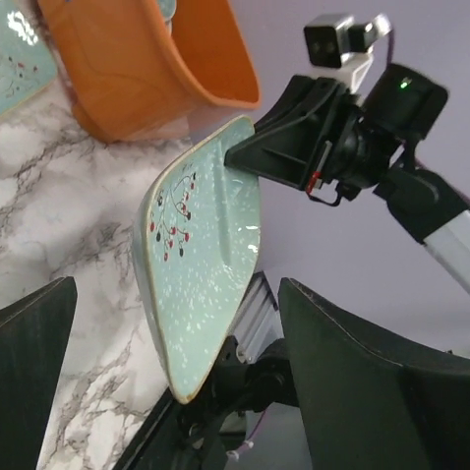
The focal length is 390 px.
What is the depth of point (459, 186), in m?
0.63
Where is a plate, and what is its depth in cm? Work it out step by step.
Pixel: (196, 244)
Edges: (192, 398), (198, 144)
Apparent size = √((198 - 192)² + (398 - 144)²) = 254 px
Physical size ≈ 16.1 cm
Distance from the camera = focal length · physical size / apparent size = 390 · 16.1 / 254 = 24.7 cm
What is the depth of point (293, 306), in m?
0.13
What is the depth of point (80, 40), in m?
0.43
